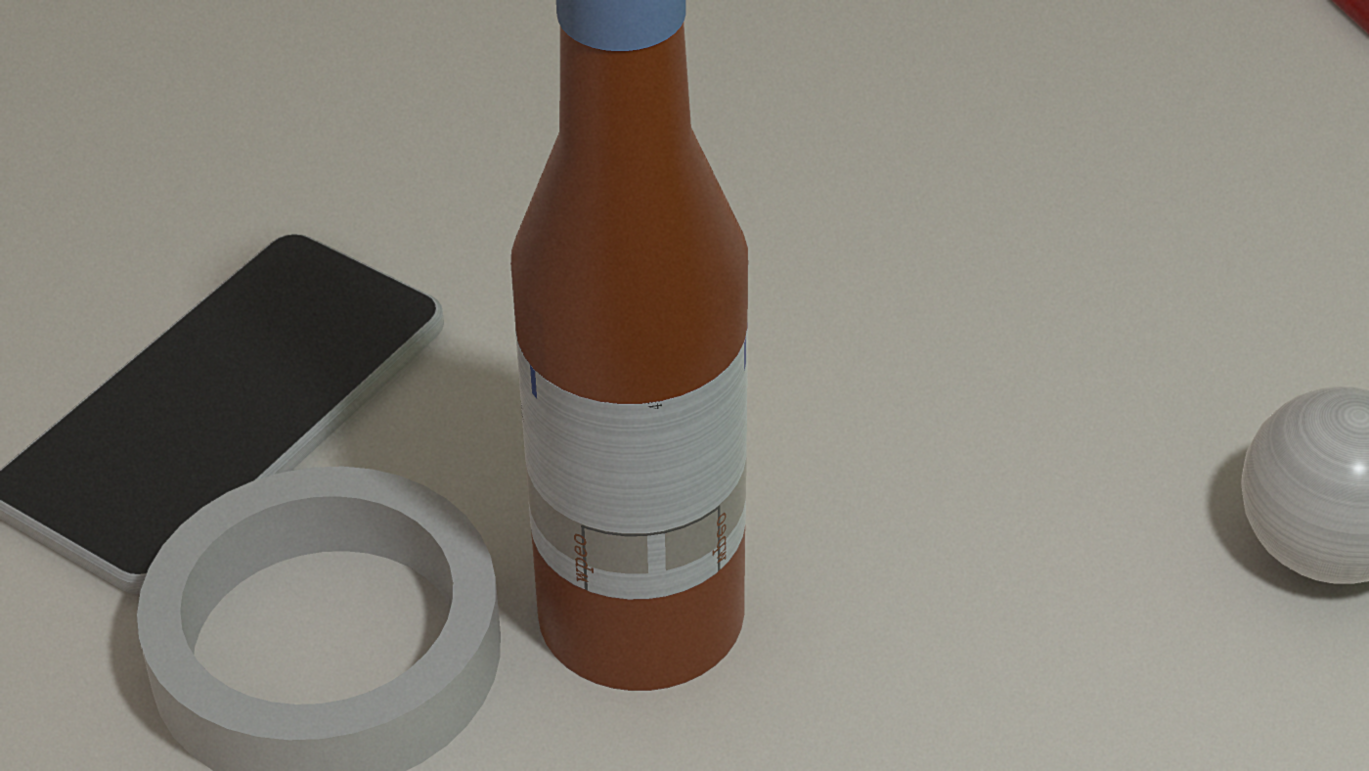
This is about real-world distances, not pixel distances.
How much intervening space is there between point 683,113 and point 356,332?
239 millimetres

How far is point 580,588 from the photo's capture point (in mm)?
700

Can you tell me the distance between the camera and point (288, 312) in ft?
2.705

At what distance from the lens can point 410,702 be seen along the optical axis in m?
0.693

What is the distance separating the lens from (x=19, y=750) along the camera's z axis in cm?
71.2

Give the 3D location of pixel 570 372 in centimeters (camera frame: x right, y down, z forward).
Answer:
(-2.8, -0.3, 64.1)

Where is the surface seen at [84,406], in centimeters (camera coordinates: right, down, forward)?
(-18.5, 0.7, 79.5)

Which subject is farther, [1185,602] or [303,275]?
[303,275]

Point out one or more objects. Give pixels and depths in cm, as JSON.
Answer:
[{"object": "ball", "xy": [1313, 484], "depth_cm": 71.5}]

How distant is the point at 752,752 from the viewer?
2.328 feet

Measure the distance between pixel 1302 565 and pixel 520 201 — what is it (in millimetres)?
295

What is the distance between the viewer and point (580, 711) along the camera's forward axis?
2.363 ft

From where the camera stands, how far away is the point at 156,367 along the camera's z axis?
0.807m

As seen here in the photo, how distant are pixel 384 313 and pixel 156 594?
0.464ft

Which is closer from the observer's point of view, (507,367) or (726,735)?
(726,735)

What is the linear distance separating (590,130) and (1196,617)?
253mm

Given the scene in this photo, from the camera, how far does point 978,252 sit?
0.854m
